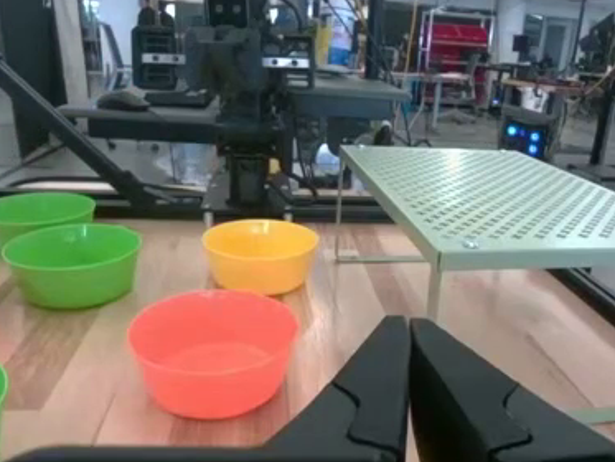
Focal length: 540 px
remaining fingertip advance to the red bowl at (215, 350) (cm)? Number only.
28.0
Check: the red bowl lies to the left of the end effector? Yes or no?
yes
